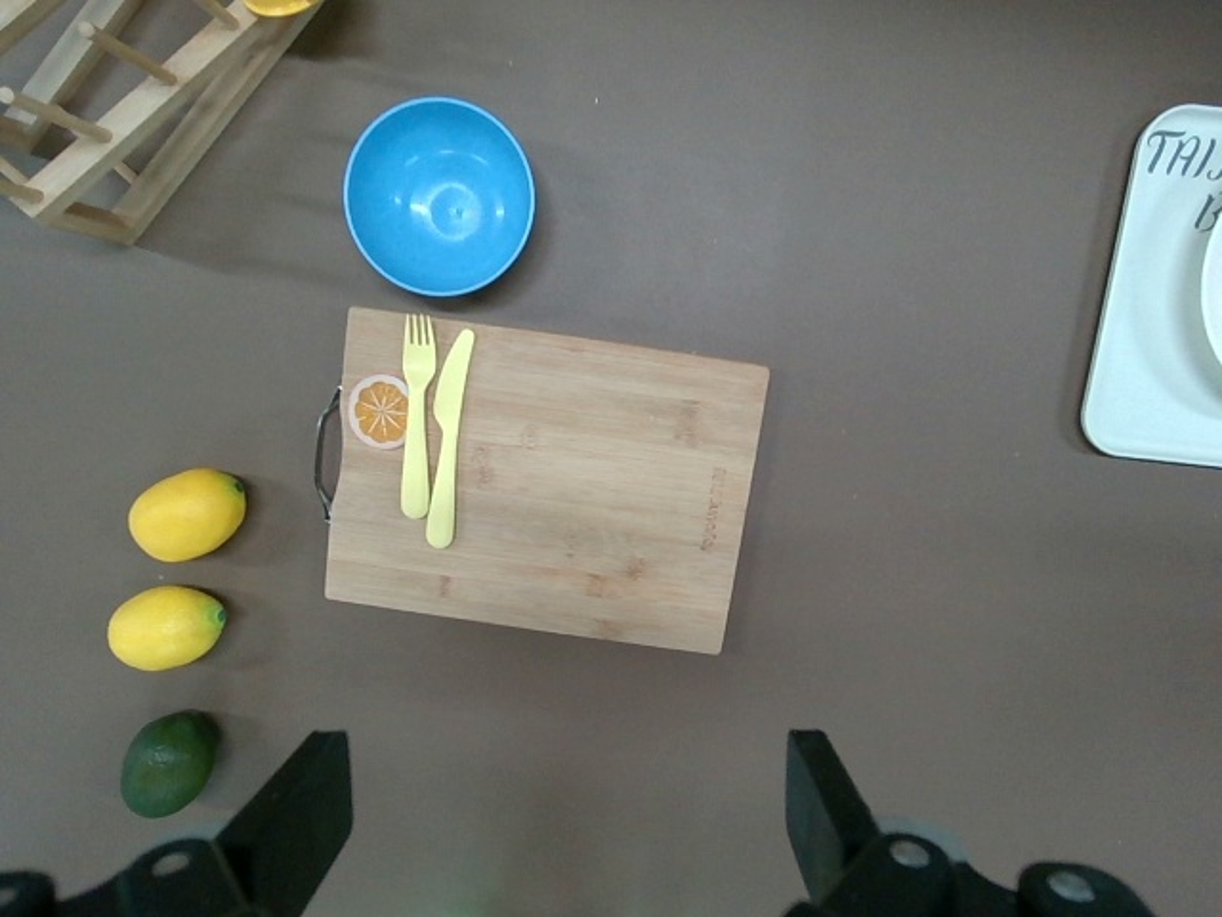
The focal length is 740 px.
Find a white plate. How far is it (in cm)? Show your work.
Position in the image: (1152, 405)
Edge pixels: (1151, 125), (1151, 459)
Size in pixels = 459 − 125 = 334 px
Actual size ≈ 25.5 cm
Depth = focal length × actual size / size in pixels = 740 × 25.5 / 334 = 56.5 cm
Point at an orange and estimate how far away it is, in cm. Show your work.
Position in the image: (379, 396)
Edge pixels: (378, 375), (378, 447)
Size in pixels = 447 − 375 = 72 px
Actual size ≈ 5.6 cm
Depth = focal length × actual size / size in pixels = 740 × 5.6 / 72 = 57.6 cm
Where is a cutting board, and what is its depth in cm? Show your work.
Position in the image: (608, 453)
Edge pixels: (340, 453), (745, 511)
Size in pixels = √((745 − 340)² + (511 − 453)²) = 409 px
Actual size ≈ 32.2 cm
Depth = focal length × actual size / size in pixels = 740 × 32.2 / 409 = 58.3 cm
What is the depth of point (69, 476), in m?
0.60
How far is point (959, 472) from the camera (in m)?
0.59
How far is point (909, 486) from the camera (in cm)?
59.7
